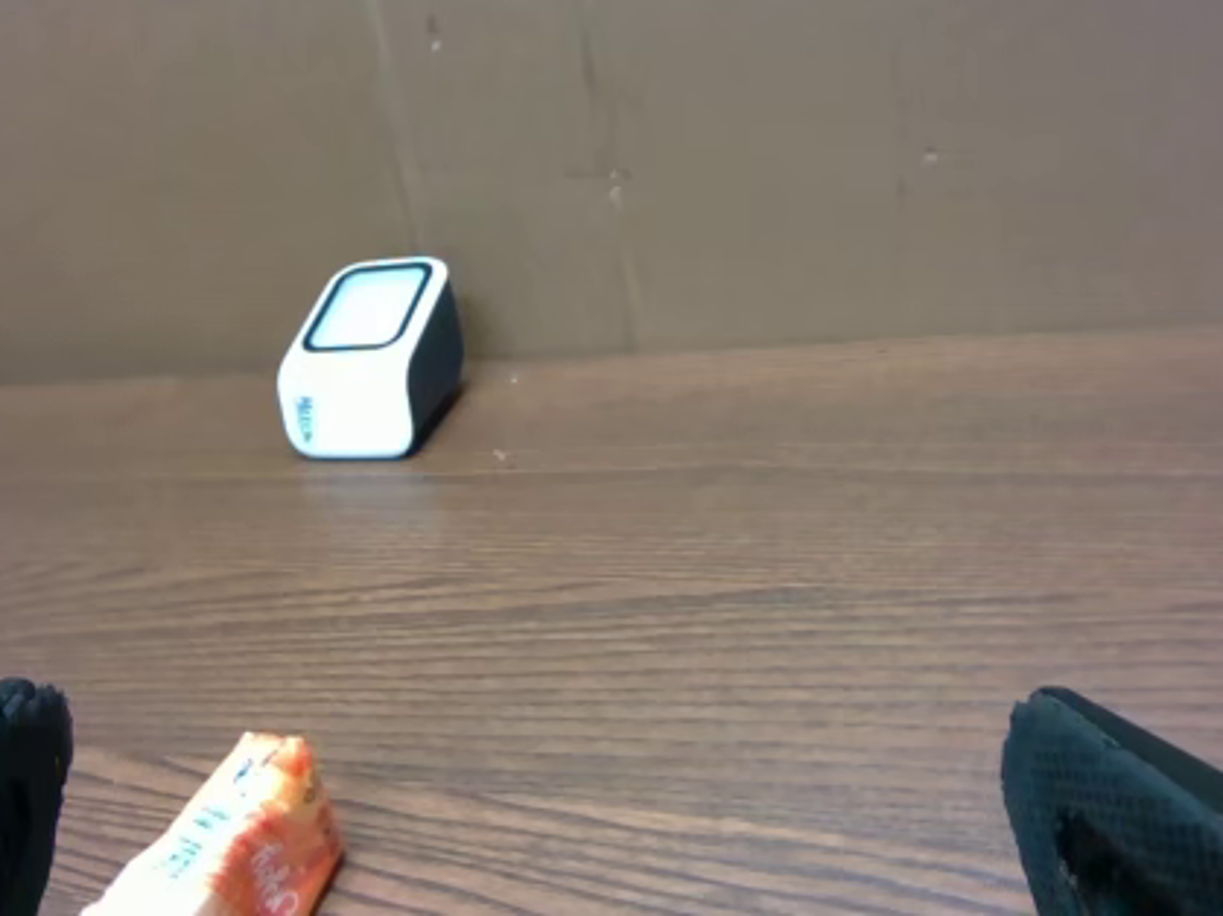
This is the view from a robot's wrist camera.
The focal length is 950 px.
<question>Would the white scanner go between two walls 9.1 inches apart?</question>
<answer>Yes</answer>
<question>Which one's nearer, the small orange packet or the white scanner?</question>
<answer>The small orange packet</answer>
